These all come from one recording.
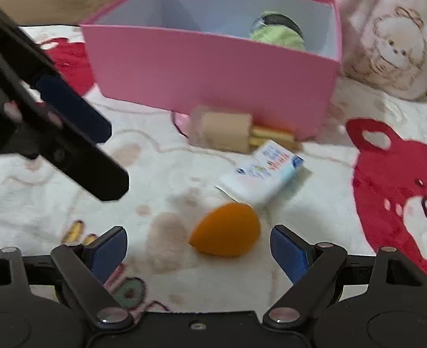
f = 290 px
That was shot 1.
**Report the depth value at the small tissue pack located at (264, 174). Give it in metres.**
Approximately 0.253 metres

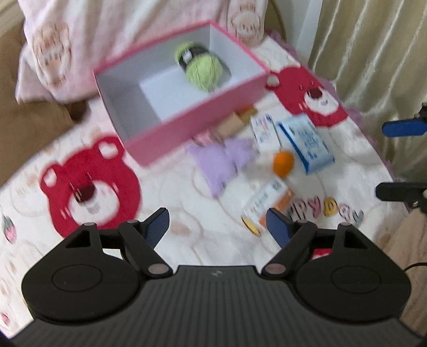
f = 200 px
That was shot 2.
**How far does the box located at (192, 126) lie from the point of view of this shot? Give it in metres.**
Approximately 0.333 metres

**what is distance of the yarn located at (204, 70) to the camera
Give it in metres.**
Approximately 0.368 metres

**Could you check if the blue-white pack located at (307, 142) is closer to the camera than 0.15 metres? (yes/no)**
No

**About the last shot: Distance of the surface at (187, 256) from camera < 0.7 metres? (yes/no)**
Yes

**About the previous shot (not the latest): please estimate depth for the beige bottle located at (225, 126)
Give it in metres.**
Approximately 0.291 metres

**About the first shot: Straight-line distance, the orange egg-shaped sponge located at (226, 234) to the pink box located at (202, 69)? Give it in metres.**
Approximately 0.164 metres

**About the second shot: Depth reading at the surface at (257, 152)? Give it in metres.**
Approximately 0.378 metres

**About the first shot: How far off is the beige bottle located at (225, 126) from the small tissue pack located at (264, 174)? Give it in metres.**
Approximately 0.069 metres

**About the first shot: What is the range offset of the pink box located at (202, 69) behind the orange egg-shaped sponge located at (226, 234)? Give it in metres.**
Approximately 0.075 metres

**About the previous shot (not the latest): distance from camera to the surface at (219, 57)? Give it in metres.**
Approximately 0.259 metres

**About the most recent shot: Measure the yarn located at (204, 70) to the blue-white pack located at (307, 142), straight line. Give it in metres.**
Approximately 0.251 metres

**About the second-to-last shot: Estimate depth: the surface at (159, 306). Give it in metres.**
Approximately 0.184 metres

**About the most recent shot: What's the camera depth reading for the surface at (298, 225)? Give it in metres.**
Approximately 0.099 metres

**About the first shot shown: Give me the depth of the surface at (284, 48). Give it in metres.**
Approximately 0.230 metres

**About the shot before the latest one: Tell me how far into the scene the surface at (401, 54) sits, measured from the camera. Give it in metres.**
Approximately 0.338 metres

